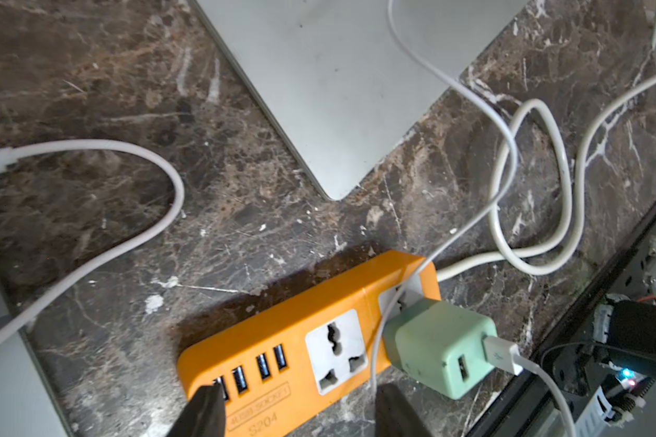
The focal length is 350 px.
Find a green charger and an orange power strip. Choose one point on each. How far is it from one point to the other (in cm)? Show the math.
Green charger: pixel (434, 337), depth ≈ 17.7 cm
Orange power strip: pixel (291, 358), depth ≈ 17.9 cm
Offset across the image ≈ 7.3 cm
Depth offset = 17.9 − 17.7 = 0.2 cm
Total distance = √(offset across the image² + depth offset²) = √(7.3² + 0.2²) = 7.3 cm
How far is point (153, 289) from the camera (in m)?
0.178
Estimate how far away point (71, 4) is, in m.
0.163
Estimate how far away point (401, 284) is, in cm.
21.0
